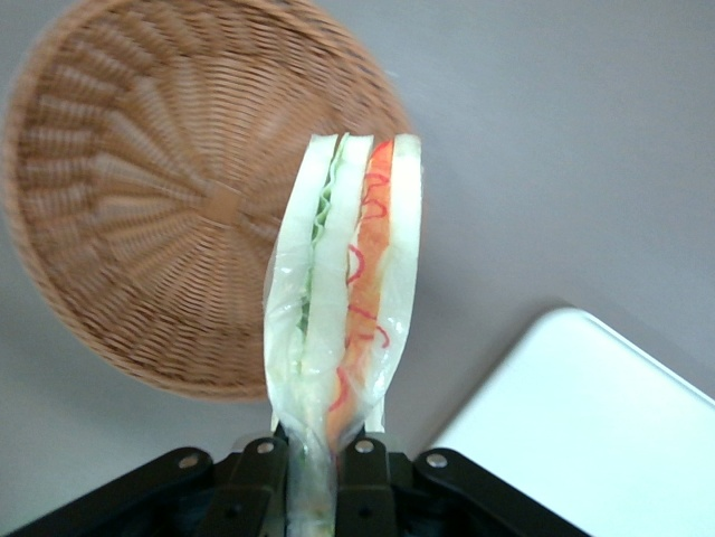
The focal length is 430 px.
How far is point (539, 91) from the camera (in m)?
0.321
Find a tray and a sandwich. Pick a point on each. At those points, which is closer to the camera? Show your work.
Tray: at (593, 437), depth ≈ 39.1 cm
Sandwich: at (344, 286), depth ≈ 14.1 cm
Comparison: 14.1 < 39.1
Closer to the camera: sandwich
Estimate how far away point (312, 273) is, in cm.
14.3
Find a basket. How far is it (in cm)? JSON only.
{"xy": [146, 225], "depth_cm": 34.5}
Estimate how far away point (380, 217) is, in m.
0.152
